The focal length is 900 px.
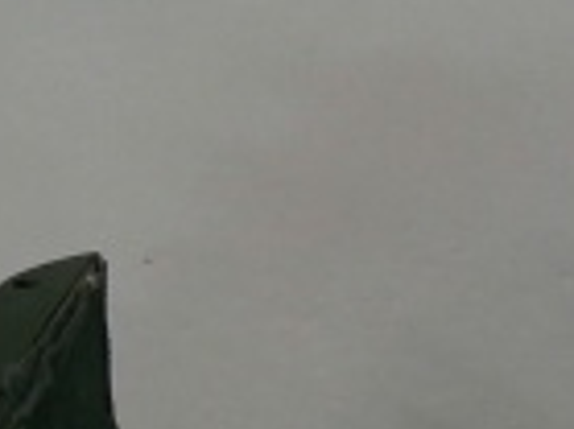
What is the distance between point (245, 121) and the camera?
0.571 ft

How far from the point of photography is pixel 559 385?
13.9 centimetres

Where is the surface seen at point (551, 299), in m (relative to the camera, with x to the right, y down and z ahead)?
(0.044, 0.014, 0.147)

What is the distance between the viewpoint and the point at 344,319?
0.149 metres

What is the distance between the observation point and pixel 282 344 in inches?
5.83

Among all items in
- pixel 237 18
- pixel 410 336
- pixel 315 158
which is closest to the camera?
pixel 410 336

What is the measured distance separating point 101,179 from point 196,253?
26 millimetres

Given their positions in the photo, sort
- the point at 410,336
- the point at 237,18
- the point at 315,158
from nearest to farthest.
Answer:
the point at 410,336 → the point at 315,158 → the point at 237,18

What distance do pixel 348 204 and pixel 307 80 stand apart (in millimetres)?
31

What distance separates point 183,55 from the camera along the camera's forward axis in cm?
18.6

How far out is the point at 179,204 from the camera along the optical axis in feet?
0.543

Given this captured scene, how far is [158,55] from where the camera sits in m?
0.186

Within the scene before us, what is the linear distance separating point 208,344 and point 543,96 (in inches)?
3.07

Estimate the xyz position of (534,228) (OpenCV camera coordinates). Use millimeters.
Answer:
(43, 3, 155)

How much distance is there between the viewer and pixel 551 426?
0.135 metres

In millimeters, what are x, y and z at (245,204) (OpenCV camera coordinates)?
(-7, -2, 164)

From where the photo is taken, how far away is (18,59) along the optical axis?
19.0 cm

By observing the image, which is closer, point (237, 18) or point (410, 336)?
point (410, 336)

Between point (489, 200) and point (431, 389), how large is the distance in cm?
3.8

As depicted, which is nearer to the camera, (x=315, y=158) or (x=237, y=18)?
(x=315, y=158)

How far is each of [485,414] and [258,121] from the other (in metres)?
0.071

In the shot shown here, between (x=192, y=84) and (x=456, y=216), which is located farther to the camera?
(x=192, y=84)

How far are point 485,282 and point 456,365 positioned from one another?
1.6 cm
